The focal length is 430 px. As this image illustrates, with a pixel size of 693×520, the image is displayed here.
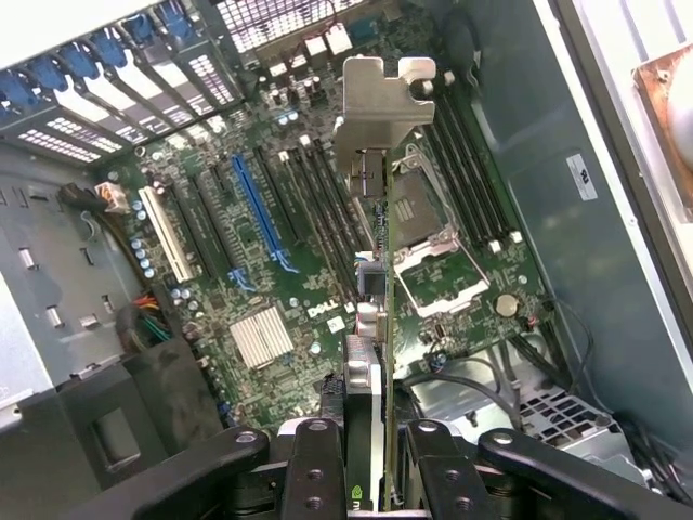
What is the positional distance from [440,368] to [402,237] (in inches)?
4.63

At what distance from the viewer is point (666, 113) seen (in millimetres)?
398

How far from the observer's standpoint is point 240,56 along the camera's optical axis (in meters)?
0.34

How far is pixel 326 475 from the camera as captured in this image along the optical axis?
3.26 inches

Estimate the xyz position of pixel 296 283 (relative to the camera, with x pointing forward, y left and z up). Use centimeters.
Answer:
(37.6, 4.3, -1.6)

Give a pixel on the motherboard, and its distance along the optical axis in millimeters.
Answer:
(270, 326), 369 millimeters

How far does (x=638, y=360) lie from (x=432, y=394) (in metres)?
0.17

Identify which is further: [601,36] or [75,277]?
[601,36]

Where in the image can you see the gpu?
(374,315)

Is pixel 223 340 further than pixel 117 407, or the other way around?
pixel 223 340

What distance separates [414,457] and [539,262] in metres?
0.32

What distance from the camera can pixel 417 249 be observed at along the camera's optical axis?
1.220 ft

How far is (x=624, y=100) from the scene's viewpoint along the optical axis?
40.4cm

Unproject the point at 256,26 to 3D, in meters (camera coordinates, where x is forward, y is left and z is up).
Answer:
(0.308, 0.065, 0.173)

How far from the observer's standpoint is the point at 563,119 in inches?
10.13

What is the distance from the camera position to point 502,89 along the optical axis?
0.32 meters

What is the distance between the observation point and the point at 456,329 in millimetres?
381

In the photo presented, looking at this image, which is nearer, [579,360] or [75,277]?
[75,277]

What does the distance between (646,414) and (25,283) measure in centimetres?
41.8
